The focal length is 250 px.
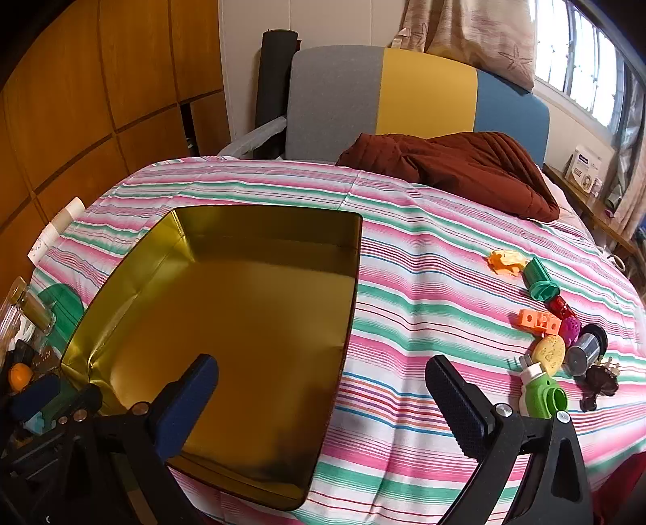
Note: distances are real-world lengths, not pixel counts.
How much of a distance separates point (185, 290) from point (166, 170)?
51.5cm

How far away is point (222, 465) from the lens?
14.9 cm

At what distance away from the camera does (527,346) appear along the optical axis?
0.21 m

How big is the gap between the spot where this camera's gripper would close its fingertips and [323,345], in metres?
0.10

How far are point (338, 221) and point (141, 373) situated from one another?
10.94 inches

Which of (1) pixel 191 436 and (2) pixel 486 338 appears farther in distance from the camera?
(2) pixel 486 338

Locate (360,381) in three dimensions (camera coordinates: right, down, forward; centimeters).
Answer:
(3.3, 8.3, 19.4)

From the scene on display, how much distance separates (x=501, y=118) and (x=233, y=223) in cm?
104.4

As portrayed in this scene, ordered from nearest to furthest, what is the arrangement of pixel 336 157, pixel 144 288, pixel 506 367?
pixel 506 367, pixel 144 288, pixel 336 157

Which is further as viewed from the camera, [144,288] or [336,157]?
[336,157]

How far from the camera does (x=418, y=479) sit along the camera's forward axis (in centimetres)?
13.7

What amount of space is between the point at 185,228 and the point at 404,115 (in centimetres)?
87.1

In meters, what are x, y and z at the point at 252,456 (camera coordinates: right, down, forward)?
(-0.055, 0.138, 0.157)

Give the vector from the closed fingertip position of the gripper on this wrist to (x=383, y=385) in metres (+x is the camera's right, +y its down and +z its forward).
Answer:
(0.051, 0.051, 0.065)

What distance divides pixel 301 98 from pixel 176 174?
2.080 feet

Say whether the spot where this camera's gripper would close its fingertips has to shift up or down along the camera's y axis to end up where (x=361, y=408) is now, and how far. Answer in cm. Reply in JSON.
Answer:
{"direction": "down", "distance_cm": 6.4}

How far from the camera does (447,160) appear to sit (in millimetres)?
421

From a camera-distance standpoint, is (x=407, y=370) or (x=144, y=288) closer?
(x=407, y=370)

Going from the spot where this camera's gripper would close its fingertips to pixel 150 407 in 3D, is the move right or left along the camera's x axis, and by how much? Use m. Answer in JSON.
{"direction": "left", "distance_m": 0.060}

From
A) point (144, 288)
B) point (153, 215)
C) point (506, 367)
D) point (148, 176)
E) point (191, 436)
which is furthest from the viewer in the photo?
point (148, 176)

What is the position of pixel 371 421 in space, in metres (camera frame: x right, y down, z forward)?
(0.040, 0.110, 0.172)

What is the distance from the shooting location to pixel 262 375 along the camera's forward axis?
205 mm

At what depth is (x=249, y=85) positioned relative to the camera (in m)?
1.02

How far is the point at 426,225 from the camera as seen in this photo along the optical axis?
13.27 inches

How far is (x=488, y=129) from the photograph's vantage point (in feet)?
2.20

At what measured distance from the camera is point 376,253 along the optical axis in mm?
301

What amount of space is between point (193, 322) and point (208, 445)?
0.13m
